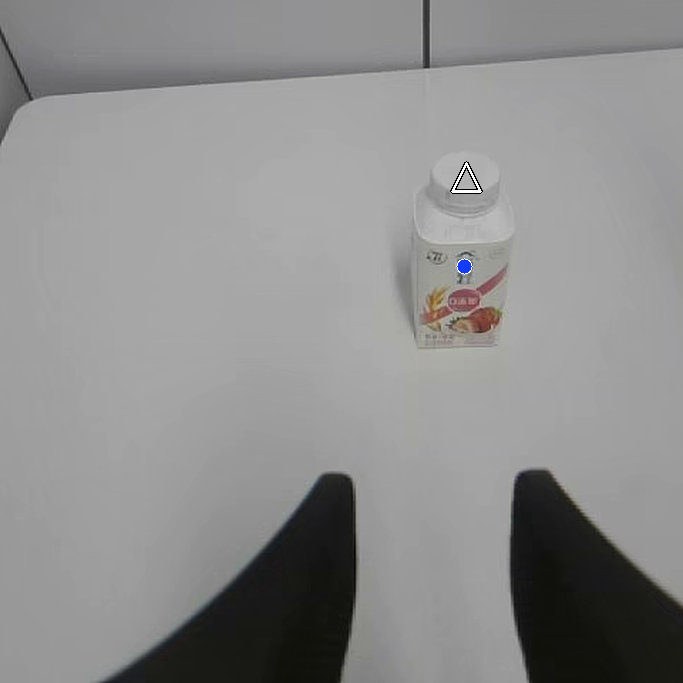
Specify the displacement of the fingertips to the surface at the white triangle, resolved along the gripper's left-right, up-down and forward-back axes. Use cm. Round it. Right 2 cm, up 1 cm, forward 27 cm
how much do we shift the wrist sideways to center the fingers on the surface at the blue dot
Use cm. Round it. Right 2 cm
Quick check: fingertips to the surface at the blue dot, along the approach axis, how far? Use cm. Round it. 27 cm
